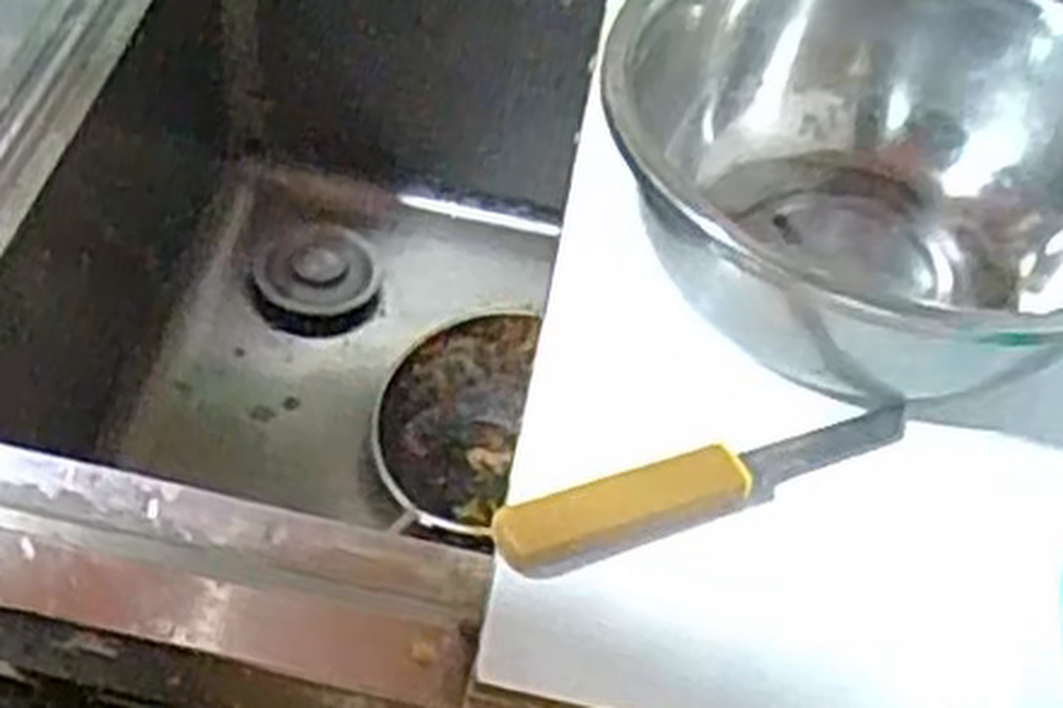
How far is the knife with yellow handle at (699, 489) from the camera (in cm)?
52.3
